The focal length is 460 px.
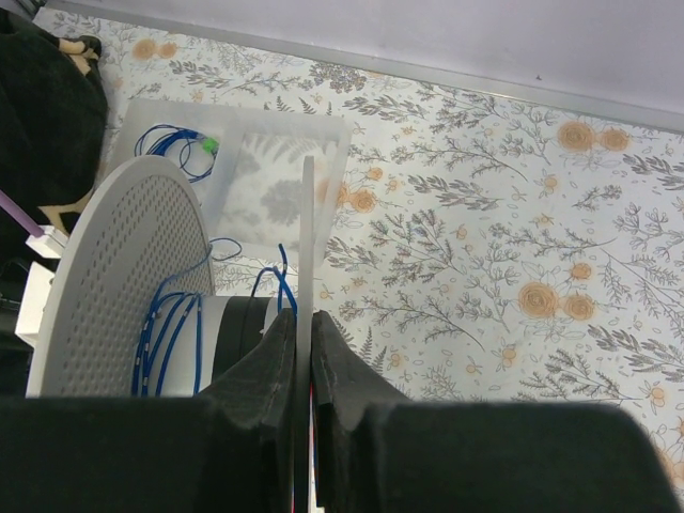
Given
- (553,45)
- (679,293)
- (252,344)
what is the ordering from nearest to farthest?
(252,344), (679,293), (553,45)

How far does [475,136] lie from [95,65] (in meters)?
0.56

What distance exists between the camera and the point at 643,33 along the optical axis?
0.48 metres

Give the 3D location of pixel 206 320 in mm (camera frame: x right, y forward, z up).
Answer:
(-52, 173, -24)

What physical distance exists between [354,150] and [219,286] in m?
0.24

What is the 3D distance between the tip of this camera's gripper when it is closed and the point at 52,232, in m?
0.23

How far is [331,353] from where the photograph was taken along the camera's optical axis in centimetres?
10.1

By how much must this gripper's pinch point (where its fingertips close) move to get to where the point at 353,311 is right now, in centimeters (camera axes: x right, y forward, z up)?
(2.3, 37.9, -4.2)

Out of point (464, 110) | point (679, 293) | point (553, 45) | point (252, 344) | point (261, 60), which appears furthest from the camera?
point (261, 60)

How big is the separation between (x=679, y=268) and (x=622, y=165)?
127 millimetres

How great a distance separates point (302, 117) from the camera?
0.59 metres

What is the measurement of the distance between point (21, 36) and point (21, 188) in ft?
0.64

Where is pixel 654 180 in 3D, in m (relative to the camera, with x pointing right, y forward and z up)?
(0.342, 0.532, 0.084)

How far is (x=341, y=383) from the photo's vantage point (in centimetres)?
8.5

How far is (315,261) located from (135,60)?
434mm

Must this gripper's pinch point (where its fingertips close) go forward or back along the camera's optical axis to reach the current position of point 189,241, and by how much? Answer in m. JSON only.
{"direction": "forward", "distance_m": 0.055}

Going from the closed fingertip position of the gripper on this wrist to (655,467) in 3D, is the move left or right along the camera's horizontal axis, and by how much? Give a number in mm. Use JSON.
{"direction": "right", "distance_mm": 34}

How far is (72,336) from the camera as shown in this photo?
119 mm

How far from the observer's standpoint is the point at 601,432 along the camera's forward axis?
3.3cm

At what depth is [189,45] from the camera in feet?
2.21

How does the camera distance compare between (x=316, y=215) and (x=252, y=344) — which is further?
(x=316, y=215)

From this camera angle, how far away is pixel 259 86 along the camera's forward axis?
0.64 meters

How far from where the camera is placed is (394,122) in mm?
593

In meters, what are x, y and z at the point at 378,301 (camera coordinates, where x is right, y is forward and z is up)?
(0.040, 0.527, -0.051)

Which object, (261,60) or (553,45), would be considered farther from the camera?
(261,60)

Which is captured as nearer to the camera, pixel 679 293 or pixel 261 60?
pixel 679 293

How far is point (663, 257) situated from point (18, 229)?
2.323 ft
